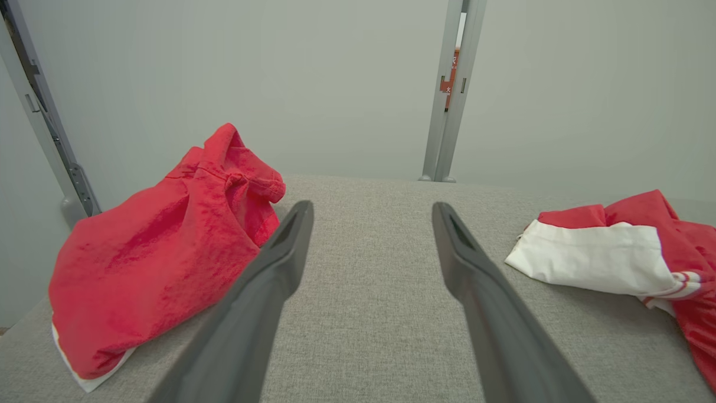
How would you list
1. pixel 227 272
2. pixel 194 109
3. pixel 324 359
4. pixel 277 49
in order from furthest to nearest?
1. pixel 194 109
2. pixel 277 49
3. pixel 227 272
4. pixel 324 359

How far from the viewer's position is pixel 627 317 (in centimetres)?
24.0

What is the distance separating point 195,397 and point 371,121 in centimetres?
72.4

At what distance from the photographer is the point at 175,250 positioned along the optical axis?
24.0 centimetres

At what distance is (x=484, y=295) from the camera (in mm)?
69

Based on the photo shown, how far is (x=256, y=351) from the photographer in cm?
6.5

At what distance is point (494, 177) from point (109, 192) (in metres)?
1.126

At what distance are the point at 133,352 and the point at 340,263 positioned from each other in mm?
175

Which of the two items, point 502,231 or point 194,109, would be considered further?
point 194,109

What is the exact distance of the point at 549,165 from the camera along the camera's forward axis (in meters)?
0.772

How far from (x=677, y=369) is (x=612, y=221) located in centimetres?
13.0

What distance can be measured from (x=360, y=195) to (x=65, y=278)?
1.042ft

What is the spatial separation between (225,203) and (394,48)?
0.575 meters

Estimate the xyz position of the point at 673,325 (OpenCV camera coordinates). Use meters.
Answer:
(0.275, 0.109, 0.232)

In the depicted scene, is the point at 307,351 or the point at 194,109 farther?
the point at 194,109

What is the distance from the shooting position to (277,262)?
7.9 centimetres

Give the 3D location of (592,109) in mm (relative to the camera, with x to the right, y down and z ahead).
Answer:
(593, -233, 692)

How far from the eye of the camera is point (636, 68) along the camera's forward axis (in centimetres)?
64.1

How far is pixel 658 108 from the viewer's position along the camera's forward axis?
26.95 inches

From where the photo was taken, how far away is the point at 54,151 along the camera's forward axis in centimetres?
58.1

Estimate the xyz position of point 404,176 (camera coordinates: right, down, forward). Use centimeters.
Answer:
(13.1, -7.1, 80.6)

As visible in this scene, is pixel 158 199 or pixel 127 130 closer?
pixel 158 199

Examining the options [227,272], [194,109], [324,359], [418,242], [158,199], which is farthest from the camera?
[194,109]
